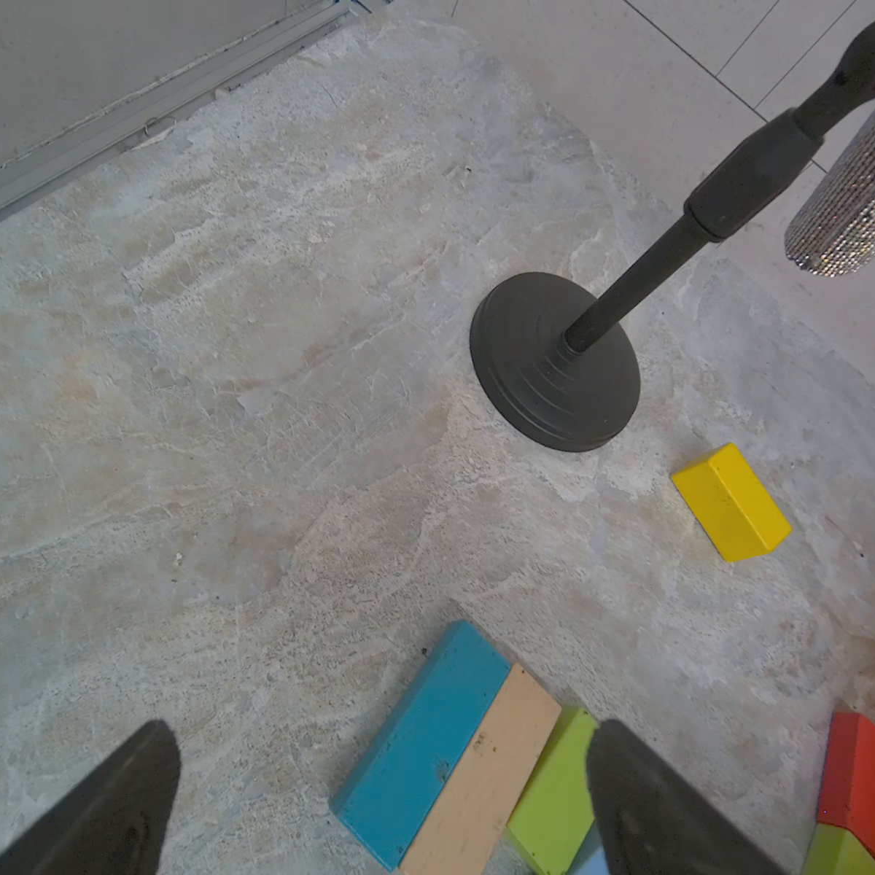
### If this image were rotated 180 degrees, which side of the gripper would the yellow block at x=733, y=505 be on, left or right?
left

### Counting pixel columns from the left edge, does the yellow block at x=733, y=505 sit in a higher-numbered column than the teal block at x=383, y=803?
yes

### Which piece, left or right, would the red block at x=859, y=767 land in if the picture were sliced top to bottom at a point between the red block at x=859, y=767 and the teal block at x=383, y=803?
right

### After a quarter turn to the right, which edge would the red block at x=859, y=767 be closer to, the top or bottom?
bottom

